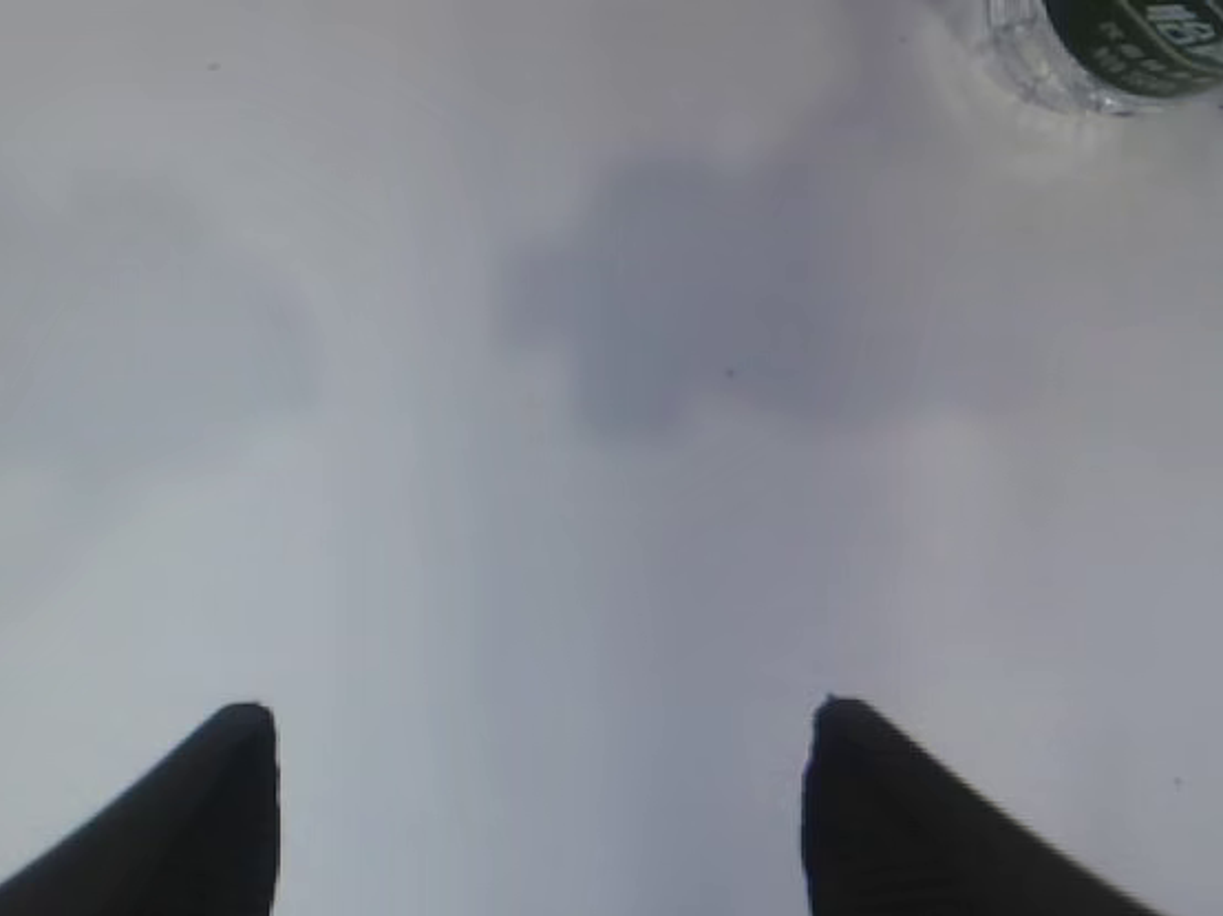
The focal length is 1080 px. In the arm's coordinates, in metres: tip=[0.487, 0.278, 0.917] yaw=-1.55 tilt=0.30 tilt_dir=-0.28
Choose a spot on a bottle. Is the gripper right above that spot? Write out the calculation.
Bottle: pixel (1102, 56)
Where the gripper would land: (480, 577)
Offset right in the picture ≈ 0.128 m
Offset up in the picture ≈ 0.114 m
Picture right, in the arm's axes = (cos(yaw), sin(yaw)) = (cos(-1.55), sin(-1.55)) = (0.021, -1.000)
Picture up, in the arm's axes = (-sin(yaw), cos(yaw)) = (1.000, 0.021)
Move = offset right × picture right + offset up × picture up = 0.128 × (0.021, -1.000) + 0.114 × (1.000, 0.021) = (0.117, -0.126) m
Target = tip + move = (0.487, 0.278) + (0.117, -0.126) = (0.604, 0.152) m
Distance to move = √(0.117² + (-0.126)²) = 0.172 m
Lined up (within 0.02 m)? 0.172 ≥ 0.02, so no
